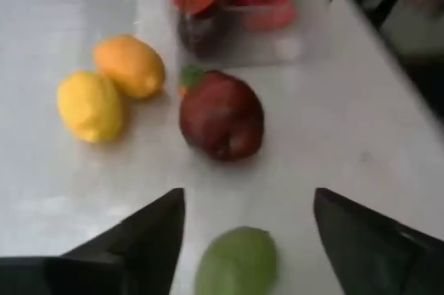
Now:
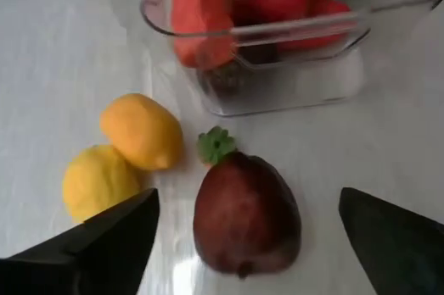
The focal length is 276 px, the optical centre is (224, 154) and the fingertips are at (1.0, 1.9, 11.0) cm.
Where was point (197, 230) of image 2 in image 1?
[184, 112]
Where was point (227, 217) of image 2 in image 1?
[210, 96]
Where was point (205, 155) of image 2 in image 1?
[185, 83]
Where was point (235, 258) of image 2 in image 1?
[217, 126]
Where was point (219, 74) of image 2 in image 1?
[200, 17]
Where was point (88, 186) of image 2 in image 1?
[87, 93]
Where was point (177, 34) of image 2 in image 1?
out of view
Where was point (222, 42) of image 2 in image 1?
out of view
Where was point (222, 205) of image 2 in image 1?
[207, 91]
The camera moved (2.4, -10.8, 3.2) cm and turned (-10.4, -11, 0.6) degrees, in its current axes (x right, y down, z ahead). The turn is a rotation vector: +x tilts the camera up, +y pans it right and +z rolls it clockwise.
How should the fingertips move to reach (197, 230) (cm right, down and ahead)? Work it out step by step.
Same point in image 1: (184, 112)
Lens distortion: small
With the camera's turn undone = (184, 112) rotated by (10.4, 11, -0.6) degrees = (236, 59)
Parallax in y = 59 - 230 = -171 px
Pixels from centre = 59 - 154 = -95 px
Depth = (focal length × move down - pixels from centre × move ahead) / parallax = (276 × (-10.8) - (-95) × 3.2) / (-171) = (-2980.8 - (-304)) / (-171) = -2676.8 / (-171) = 15.7 cm
Right of the camera = (x - centre x) × depth / focal length = (197 - 224) × 15.7 / 276 = -1.5 cm
Down from the camera = (y - centre y) × depth / focal length = (230 - 154) × 15.7 / 276 = 4.3 cm
Offset = (right, down, depth) - fingertips = (-1.5, 4.3, 15.7) - (1.0, 1.9, 11.0) = (-2.5, 2.4, 4.7) cm
Between the fingers? no
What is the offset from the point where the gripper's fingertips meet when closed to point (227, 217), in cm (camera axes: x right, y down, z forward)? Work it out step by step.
Same point in image 1: (210, 96)
Lens distortion: small
With the camera's turn undone = (210, 96) rotated by (10.4, 11, -0.6) degrees = (263, 40)
Parallax in y = 40 - 217 = -177 px
Pixels from centre = 40 - 154 = -114 px
Depth = (focal length × move down - pixels from centre × move ahead) / parallax = (276 × (-10.8) - (-114) × 3.2) / (-177) = (-2980.8 - (-364.8)) / (-177) = -2616 / (-177) = 14.8 cm
Right of the camera = (x - centre x) × depth / focal length = (227 - 224) × 14.8 / 276 = 0.2 cm
Down from the camera = (y - centre y) × depth / focal length = (217 - 154) × 14.8 / 276 = 3.4 cm
Offset = (right, down, depth) - fingertips = (0.2, 3.4, 14.8) - (1.0, 1.9, 11.0) = (-0.8, 1.5, 3.8) cm
Between the fingers? no
